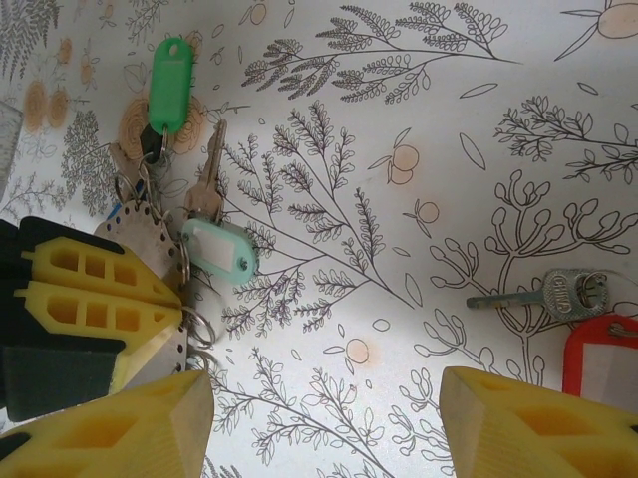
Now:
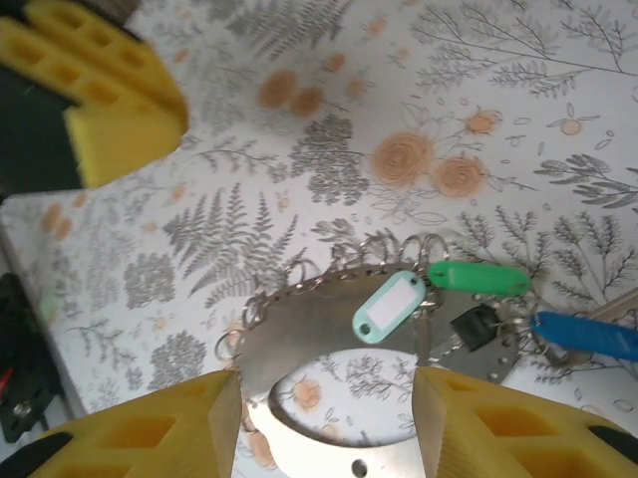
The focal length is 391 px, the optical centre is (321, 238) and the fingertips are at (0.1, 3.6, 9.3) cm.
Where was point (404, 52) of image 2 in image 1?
[110, 6]
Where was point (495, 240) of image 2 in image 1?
[231, 184]
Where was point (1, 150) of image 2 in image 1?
out of view
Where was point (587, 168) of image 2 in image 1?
[283, 55]
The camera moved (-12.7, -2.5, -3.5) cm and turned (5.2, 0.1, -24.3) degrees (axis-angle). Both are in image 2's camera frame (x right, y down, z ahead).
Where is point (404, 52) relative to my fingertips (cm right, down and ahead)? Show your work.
In image 1: (110, 6)
Lens distortion: small
With the camera's turn undone = (110, 6) rotated by (-5.2, -0.1, 24.3) degrees = (222, -11)
Disparity in x = 222 - 404 = -182 px
Pixels from centre = 222 - 321 = -99 px
Depth = (focal length * move right - pixels from centre * move ahead) / disparity = (391 * (-12.7) - (-99) * (-3.5)) / (-182) = (-4965.7 - 346.5) / (-182) = -5312.2 / (-182) = 29.2 cm
Right of the camera: about 6.2 cm
Down from the camera: about -14.1 cm
Offset = (right, down, depth) - fingertips = (6.2, -14.1, 29.2) - (0.1, 3.6, 9.3) = (6.1, -17.7, 19.9) cm
If I closed now, would that point be between the fingertips? no
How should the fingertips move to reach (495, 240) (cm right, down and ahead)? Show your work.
In image 1: (231, 184)
Lens distortion: small
With the camera's turn undone = (231, 184) rotated by (-5.2, -0.1, 24.3) degrees = (254, 187)
Disparity in x = 254 - 495 = -241 px
Pixels from centre = 254 - 321 = -67 px
Depth = (focal length * move right - pixels from centre * move ahead) / disparity = (391 * (-12.7) - (-67) * (-3.5)) / (-241) = (-4965.7 - 234.5) / (-241) = -5200.2 / (-241) = 21.6 cm
Right of the camera = (x - centre x) * depth / focal length = (495 - 321) * 21.6 / 391 = 9.6 cm
Down from the camera = (y - centre y) * depth / focal length = (240 - 238) * 21.6 / 391 = 0.1 cm
Offset = (right, down, depth) - fingertips = (9.6, 0.1, 21.6) - (0.1, 3.6, 9.3) = (9.5, -3.5, 12.3) cm
If I closed now, would that point be between the fingertips? no
